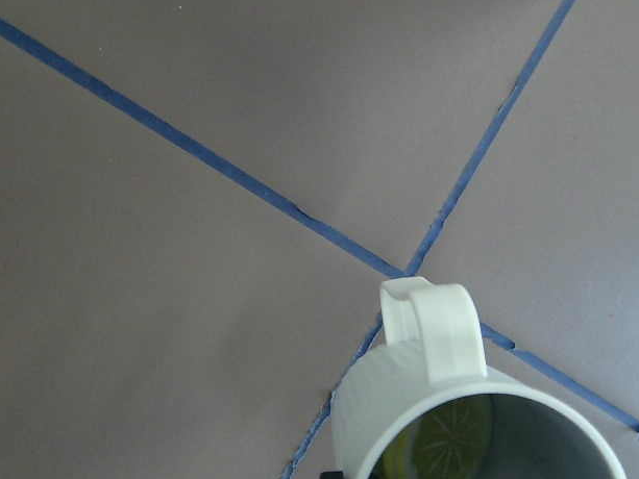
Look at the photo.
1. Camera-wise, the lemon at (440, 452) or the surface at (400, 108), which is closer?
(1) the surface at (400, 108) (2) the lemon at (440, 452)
2
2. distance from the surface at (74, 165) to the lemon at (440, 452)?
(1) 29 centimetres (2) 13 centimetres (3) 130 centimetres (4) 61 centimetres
1
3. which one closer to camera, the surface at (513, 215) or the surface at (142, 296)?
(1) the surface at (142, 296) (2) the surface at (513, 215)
1
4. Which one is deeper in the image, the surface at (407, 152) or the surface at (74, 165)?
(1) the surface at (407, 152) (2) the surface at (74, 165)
1
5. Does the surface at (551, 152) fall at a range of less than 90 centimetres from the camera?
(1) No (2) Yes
2
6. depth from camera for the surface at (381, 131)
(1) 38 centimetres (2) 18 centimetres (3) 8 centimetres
1
